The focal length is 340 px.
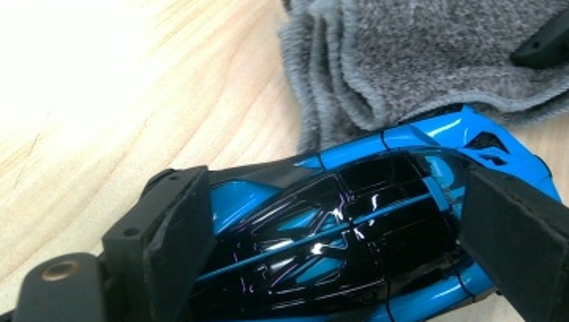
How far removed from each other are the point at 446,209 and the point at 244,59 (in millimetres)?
121

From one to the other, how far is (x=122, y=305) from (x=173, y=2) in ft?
0.56

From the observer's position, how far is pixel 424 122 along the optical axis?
12.2 centimetres

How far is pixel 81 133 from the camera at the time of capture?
5.84 inches

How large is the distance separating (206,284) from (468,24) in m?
0.14

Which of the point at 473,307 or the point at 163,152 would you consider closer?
the point at 473,307

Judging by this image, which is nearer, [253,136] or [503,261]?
[503,261]

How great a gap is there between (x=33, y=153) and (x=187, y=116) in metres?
0.06

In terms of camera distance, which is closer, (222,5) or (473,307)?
(473,307)

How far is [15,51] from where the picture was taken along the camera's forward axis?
0.551ft

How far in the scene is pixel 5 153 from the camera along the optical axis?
142mm

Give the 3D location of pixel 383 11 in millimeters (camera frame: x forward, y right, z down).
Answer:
(134, 39, -59)

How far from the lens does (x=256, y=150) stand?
0.484ft

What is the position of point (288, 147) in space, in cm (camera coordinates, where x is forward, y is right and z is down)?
(14.9, 0.2, -0.6)

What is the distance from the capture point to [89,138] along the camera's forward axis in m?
0.15

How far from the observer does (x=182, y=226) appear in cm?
7.7

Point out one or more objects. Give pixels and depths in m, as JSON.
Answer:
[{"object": "toy car", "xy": [339, 245], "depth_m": 0.090}]

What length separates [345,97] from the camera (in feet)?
0.45
